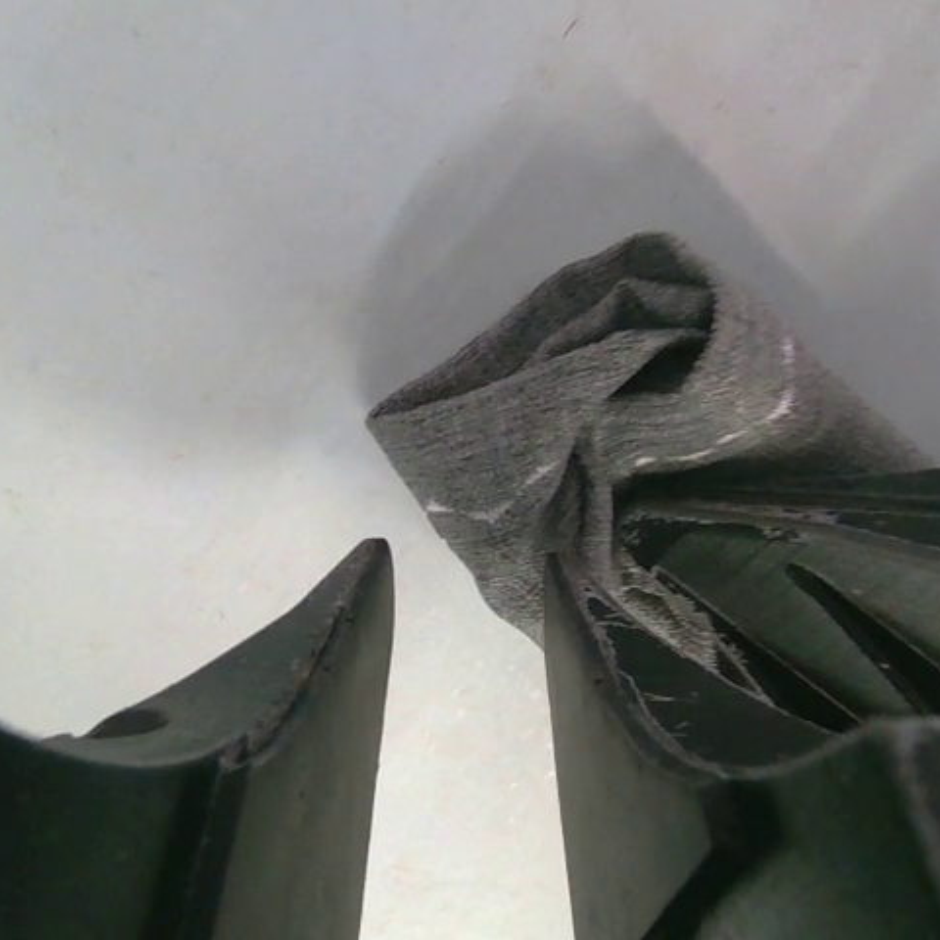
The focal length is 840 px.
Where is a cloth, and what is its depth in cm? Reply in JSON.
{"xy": [641, 373], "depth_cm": 14.3}
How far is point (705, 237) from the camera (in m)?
0.172
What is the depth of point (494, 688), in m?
0.196
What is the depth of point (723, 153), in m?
0.166
